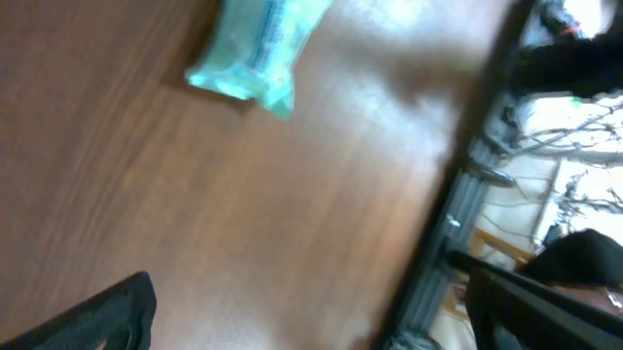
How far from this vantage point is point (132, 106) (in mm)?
229

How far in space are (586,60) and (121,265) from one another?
1.512ft

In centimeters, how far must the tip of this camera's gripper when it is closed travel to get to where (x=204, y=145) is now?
19.3

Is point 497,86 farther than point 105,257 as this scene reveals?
Yes

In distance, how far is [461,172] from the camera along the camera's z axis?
39.8 cm

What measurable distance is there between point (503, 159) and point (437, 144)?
0.346ft

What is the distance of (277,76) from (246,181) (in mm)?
97

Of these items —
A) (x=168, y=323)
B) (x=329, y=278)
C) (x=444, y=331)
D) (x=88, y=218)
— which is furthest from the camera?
(x=444, y=331)

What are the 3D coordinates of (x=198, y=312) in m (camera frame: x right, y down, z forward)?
(-0.102, 0.122, 0.279)

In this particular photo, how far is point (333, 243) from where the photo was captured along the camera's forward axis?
0.335m

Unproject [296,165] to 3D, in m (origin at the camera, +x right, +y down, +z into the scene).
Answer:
(-0.016, -0.009, 0.299)

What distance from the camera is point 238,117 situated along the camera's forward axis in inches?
10.49

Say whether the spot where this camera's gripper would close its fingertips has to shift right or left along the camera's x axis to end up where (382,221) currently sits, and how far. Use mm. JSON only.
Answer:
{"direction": "right", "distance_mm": 80}

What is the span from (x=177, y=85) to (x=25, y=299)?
0.608 feet

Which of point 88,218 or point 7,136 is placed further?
point 88,218

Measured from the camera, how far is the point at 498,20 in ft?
1.305

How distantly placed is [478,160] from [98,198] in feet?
1.315

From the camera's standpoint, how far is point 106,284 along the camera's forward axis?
241 millimetres

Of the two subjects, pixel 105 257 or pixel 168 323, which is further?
pixel 168 323

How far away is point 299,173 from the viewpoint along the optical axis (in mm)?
302

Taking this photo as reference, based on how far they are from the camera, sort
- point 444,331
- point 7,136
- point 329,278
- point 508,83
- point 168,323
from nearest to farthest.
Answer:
point 7,136
point 168,323
point 329,278
point 508,83
point 444,331

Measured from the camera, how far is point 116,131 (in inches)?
8.94

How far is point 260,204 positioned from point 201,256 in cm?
6.6

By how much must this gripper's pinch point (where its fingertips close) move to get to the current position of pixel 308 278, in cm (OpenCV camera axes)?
(-0.4, 7.3, 23.2)

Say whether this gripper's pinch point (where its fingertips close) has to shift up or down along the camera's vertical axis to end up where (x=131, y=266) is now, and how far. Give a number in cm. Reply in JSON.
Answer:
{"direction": "down", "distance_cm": 3.8}

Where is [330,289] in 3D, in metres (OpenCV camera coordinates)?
(0.019, 0.124, 0.344)

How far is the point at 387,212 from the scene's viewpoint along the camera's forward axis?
0.364 metres
